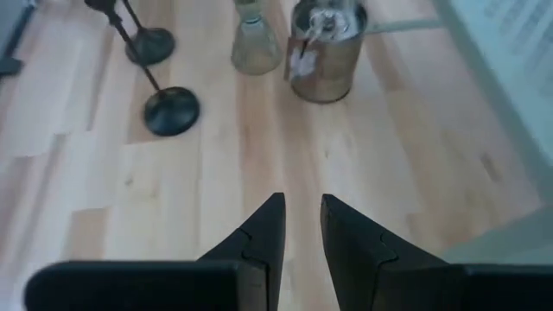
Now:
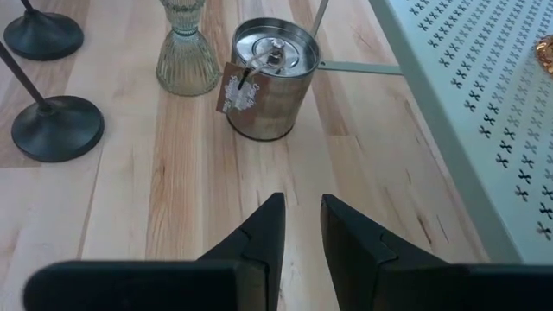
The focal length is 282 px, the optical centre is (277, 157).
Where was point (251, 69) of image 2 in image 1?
[309, 40]
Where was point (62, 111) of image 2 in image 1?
[172, 98]
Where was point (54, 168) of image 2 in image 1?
[171, 141]
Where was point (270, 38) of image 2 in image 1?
[322, 11]
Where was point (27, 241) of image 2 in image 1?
[163, 190]
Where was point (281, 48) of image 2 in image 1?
[332, 18]
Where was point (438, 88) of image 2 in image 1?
[469, 20]
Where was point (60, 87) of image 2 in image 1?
[165, 81]
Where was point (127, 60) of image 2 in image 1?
[208, 54]
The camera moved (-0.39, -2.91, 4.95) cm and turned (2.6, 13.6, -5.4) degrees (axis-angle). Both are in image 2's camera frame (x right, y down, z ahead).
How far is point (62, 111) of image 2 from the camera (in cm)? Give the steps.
In image 1: (172, 98)
Lens distortion: small
Corrected for the turn = (172, 98) rotated by (-2.6, -13.6, 5.4) degrees = (95, 91)
Parallax in x = 95 − 62 = 33 px
Pixels from centre = 95 − 277 = -182 px
Depth = (focal length × move right − pixels from centre × move ahead) ÷ parallax = (282 × (-0.39) − (-182) × 4.95) ÷ 33 = (-109.98 − (-900.9)) ÷ 33 = 790.92 ÷ 33 = 24.0 cm
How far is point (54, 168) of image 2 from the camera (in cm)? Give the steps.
In image 1: (171, 141)
Lens distortion: small
Corrected for the turn = (171, 141) rotated by (-2.6, -13.6, 5.4) degrees = (88, 138)
Parallax in x = 88 − 54 = 34 px
Pixels from centre = 88 − 277 = -189 px
Depth = (focal length × move right − pixels from centre × move ahead) ÷ parallax = (282 × (-0.39) − (-189) × 4.95) ÷ 34 = (-109.98 − (-935.55)) ÷ 34 = 825.57 ÷ 34 = 24.3 cm
